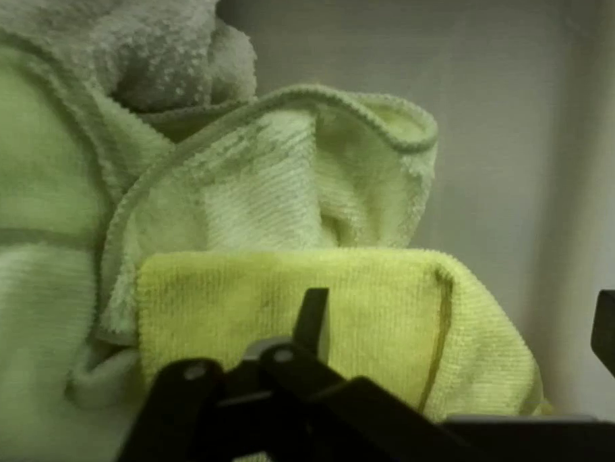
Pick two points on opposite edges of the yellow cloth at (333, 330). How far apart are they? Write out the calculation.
Physical span ≈ 12.7 cm
Edges: (139, 321), (522, 339)
Span in the image = √((522 - 139)² + (339 - 321)²) = 383 px
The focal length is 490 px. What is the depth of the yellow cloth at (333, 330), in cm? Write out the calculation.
Distance = focal length × physical span / span in the image = 490 × 12.7 / 383 = 16.2 cm
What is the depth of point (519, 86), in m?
0.197
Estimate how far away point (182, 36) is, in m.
0.151
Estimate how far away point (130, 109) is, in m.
0.168
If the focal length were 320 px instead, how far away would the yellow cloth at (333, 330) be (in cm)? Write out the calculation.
Distance = focal length × physical span / span in the image = 320 × 12.7 / 383 = 10.6 cm
